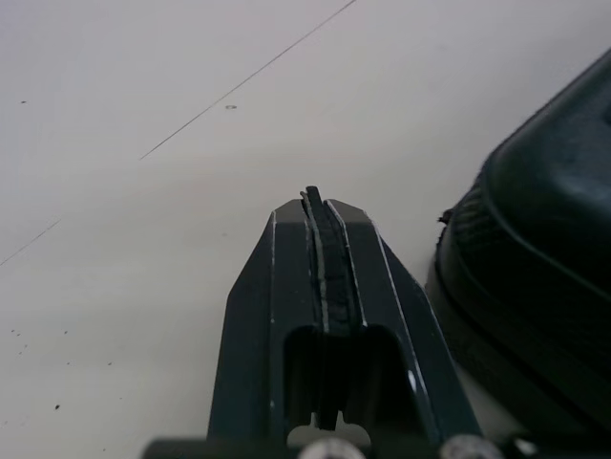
**Question:** Estimate depth: the spot at (x=315, y=245).
**Answer:** 66 mm

**Question:** How far is the spot at (x=474, y=340) from where the picture was taken?
**Answer:** 77 mm

**Question:** Work out whether the spot at (x=155, y=138) or the spot at (x=462, y=360) is the more distant one.
**Answer:** The spot at (x=155, y=138)

**Question:** Find the distance between the spot at (x=575, y=179) and the camera.
**Answer:** 62 mm

